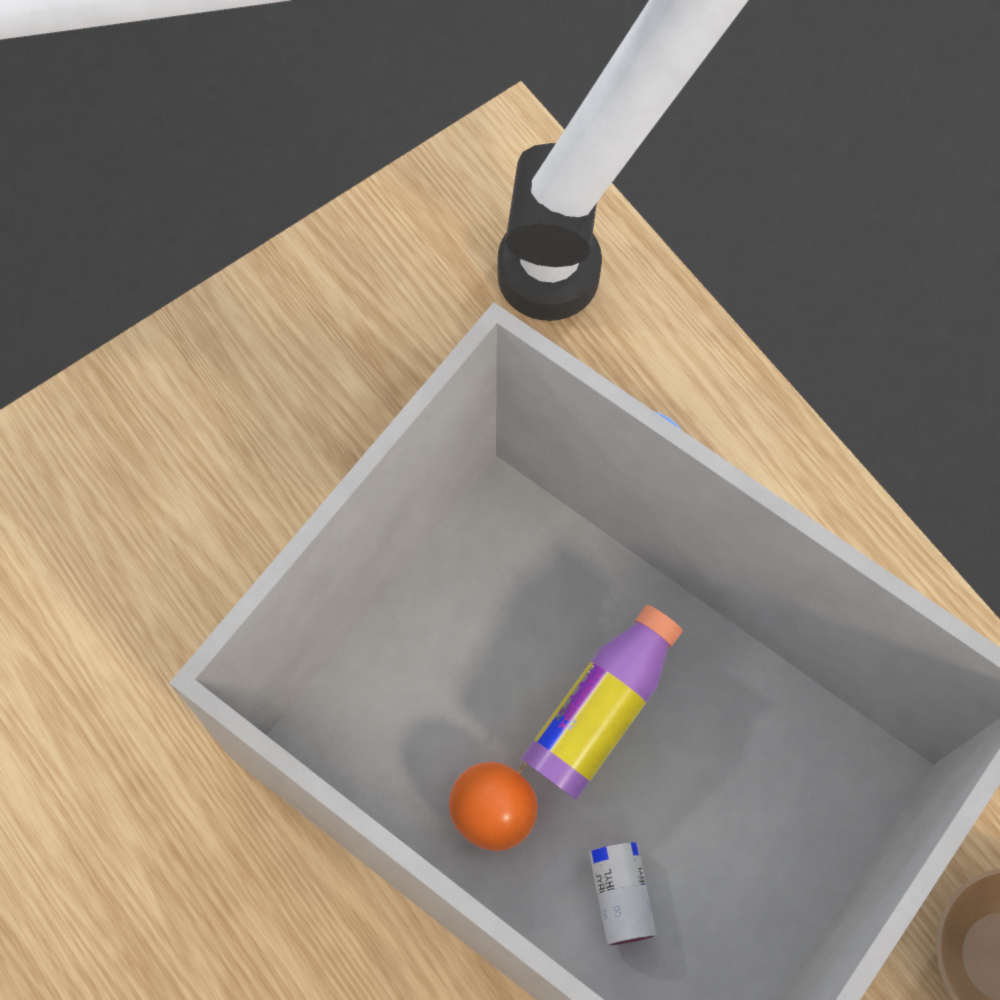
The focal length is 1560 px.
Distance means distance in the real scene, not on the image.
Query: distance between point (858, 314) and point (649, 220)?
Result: Approx. 13.1 inches
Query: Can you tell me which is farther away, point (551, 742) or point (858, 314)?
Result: Point (858, 314)
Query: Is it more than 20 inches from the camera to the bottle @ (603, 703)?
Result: Yes
